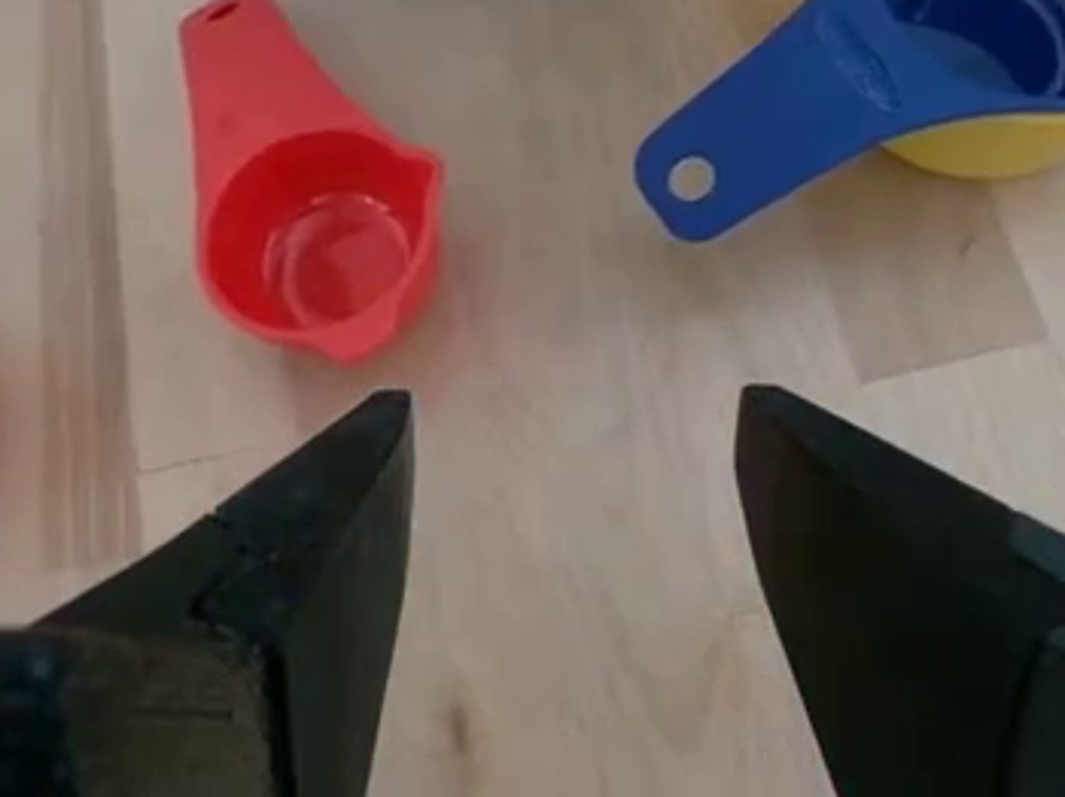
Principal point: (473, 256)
### Tell me the x, y and z of the red cup as seen from the camera, in m, with x right, y down, z forward.
[-0.041, -0.017, 0.262]

